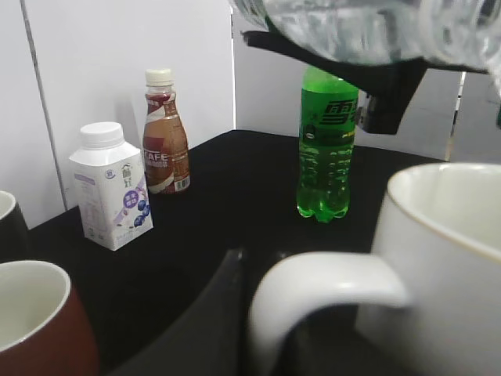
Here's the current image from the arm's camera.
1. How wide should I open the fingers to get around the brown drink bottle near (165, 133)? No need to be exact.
5 cm.
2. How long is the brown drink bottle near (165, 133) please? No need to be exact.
16 cm.
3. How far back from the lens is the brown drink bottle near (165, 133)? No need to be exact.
49 cm.
